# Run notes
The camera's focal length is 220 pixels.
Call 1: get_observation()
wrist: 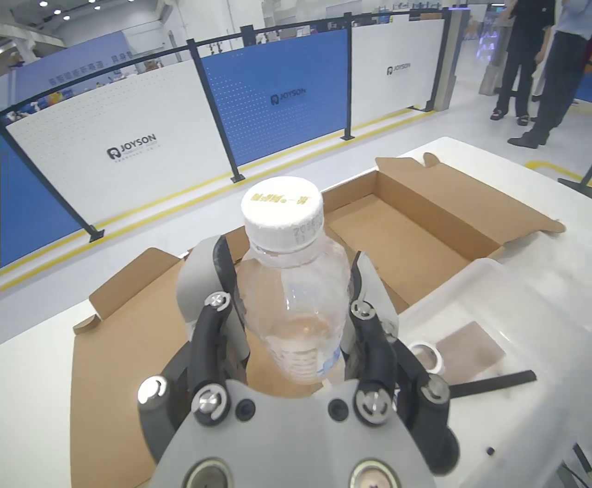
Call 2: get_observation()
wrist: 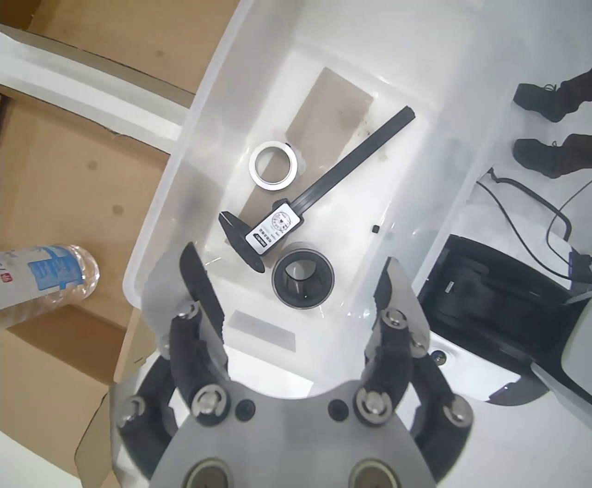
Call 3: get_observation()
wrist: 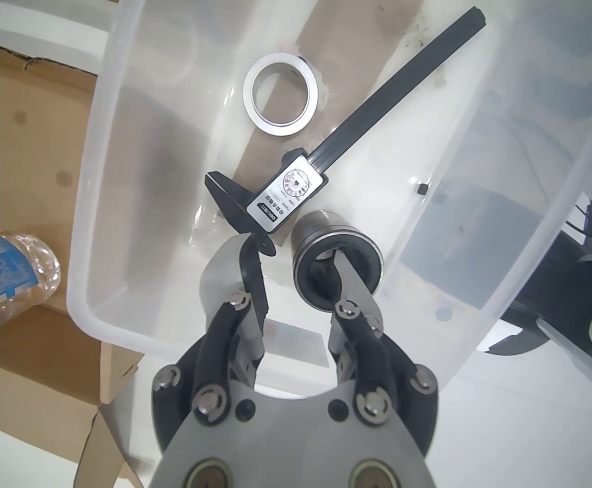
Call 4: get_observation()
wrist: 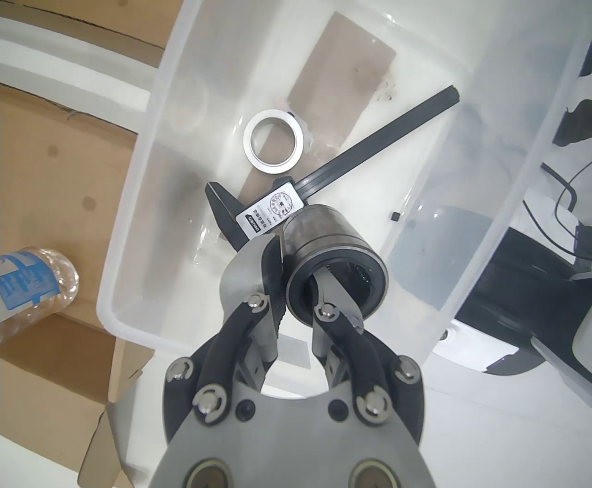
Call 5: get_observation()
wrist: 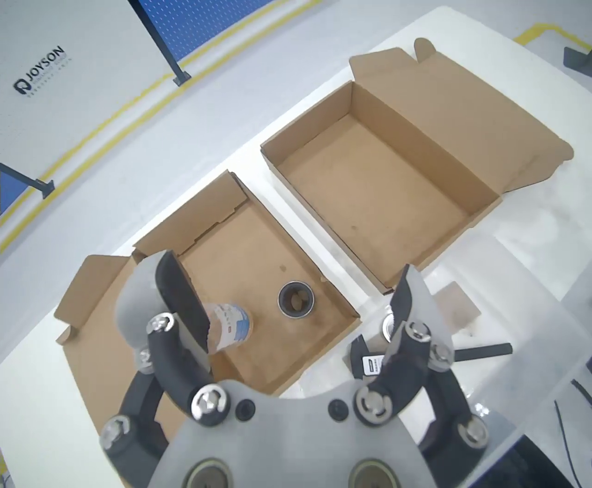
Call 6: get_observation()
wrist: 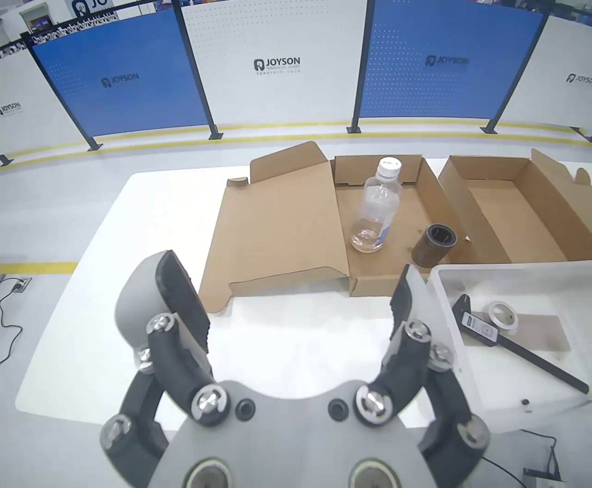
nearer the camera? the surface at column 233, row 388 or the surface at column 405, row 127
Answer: The surface at column 233, row 388 is nearer the lens.
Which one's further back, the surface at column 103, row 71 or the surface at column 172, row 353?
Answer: The farther one is the surface at column 103, row 71.
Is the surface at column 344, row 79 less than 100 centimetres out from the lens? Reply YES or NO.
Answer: NO
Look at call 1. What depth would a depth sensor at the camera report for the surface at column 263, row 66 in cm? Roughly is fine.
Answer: 189 centimetres or so.
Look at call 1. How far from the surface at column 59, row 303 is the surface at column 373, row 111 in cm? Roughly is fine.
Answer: Estimated: 367 centimetres.
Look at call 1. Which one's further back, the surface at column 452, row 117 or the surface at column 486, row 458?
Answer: The surface at column 452, row 117 is the more distant one.
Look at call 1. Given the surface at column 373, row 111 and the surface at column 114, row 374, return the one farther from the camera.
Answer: The surface at column 373, row 111 is farther.
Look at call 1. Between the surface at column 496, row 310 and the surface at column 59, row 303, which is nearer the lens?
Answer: I'd say the surface at column 496, row 310.
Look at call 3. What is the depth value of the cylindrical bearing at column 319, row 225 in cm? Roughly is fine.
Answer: The cylindrical bearing at column 319, row 225 sits about 13 centimetres away.
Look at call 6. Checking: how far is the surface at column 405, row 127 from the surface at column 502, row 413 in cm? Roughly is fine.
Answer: Best guess: 264 centimetres.
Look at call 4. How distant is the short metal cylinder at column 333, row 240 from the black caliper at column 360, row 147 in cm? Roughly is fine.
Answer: ~11 centimetres
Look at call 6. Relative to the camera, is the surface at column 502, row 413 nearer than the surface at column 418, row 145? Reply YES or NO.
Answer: YES
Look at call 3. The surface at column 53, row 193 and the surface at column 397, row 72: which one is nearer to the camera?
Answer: That would be the surface at column 397, row 72.
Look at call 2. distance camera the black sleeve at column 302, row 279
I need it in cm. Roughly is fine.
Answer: It's about 23 centimetres away.
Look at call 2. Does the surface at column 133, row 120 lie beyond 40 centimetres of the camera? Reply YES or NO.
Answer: NO
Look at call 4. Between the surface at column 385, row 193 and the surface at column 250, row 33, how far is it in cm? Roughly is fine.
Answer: Just about 16 centimetres.
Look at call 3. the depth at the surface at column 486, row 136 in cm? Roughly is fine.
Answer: I'd say 15 centimetres.
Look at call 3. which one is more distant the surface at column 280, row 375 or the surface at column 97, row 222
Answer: The surface at column 280, row 375 is the farther one.
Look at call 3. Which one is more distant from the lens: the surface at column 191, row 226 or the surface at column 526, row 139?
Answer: The surface at column 191, row 226 sits farther back.
